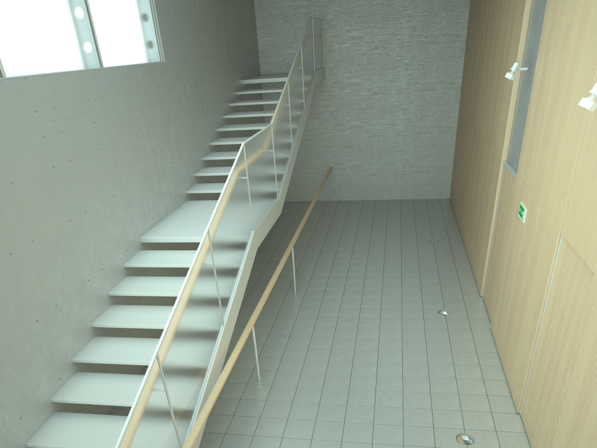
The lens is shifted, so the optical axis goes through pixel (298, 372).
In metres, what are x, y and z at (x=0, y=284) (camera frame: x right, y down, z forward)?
(-2.52, -0.74, 4.20)

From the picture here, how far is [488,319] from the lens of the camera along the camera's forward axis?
24.0 ft

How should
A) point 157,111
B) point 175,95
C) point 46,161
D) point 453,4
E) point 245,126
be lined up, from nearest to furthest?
point 46,161
point 157,111
point 175,95
point 245,126
point 453,4

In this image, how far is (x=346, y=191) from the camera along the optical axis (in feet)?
42.9

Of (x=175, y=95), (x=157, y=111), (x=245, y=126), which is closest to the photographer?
(x=157, y=111)

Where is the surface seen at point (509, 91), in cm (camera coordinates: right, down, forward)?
(278, -369, 653)

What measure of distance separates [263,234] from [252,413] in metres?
2.47

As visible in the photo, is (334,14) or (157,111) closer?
(157,111)

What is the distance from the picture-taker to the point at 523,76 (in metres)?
6.10

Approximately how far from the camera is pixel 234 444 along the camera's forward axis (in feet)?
17.6

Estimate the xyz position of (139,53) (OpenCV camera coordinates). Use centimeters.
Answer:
(-204, -408, 635)

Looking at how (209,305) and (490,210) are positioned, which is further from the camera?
(490,210)

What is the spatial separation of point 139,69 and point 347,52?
22.7 feet

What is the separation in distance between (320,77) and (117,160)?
6980 millimetres

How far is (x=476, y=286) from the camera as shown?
830 centimetres

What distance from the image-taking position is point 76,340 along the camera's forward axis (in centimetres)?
526

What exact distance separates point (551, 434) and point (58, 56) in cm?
586

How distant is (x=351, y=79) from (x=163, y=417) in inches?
428

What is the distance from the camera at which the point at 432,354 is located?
661cm

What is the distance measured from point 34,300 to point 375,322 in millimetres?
4597

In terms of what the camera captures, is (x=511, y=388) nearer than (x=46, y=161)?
No

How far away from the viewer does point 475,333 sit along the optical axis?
6.99 meters

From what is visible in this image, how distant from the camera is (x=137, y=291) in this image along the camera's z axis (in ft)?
19.0
